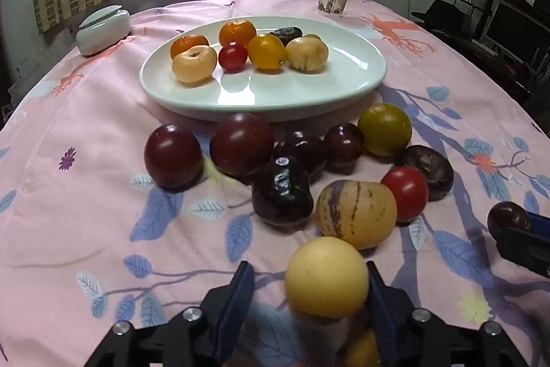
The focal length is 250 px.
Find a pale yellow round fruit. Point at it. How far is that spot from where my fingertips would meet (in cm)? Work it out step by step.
Where the fingertips would meet: at (305, 267), depth ≈ 13.1 cm
Pale yellow round fruit: at (327, 278), depth ≈ 9.5 cm
Forward = object depth - fingertip depth = 9.5 - 13.1 = -3.6 cm
Right of the fingertips ≈ 0.8 cm
Down from the fingertips ≈ -0.5 cm
Total distance = √(forward² + right² + down²) = √((-3.6)² + 0.8² + (-0.5)²) = 3.7 cm
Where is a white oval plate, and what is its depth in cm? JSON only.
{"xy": [348, 76], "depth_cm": 24.1}
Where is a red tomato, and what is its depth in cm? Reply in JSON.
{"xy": [405, 192], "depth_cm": 13.4}
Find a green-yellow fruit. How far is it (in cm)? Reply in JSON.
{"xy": [386, 129], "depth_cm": 16.0}
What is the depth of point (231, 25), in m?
0.236
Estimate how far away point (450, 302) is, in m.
0.121
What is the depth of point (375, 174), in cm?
17.3
